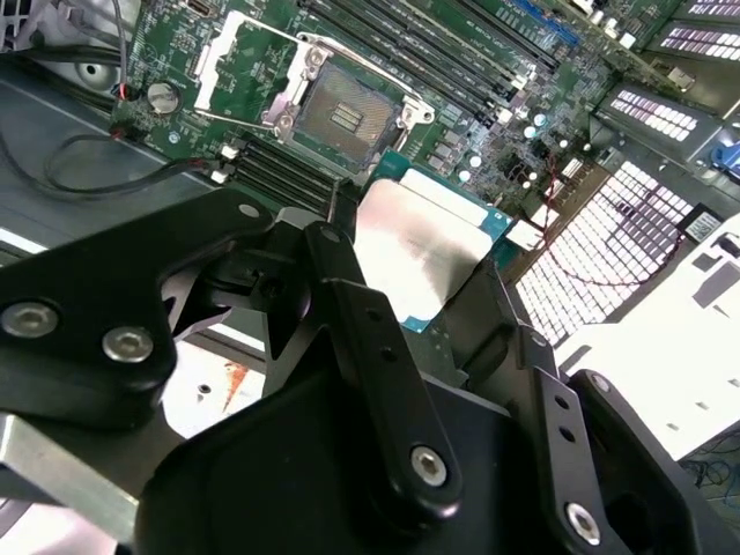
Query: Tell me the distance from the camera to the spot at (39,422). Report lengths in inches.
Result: 2.4
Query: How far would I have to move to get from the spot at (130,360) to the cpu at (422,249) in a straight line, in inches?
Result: 3.9
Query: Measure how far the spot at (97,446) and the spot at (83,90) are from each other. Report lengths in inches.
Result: 13.5
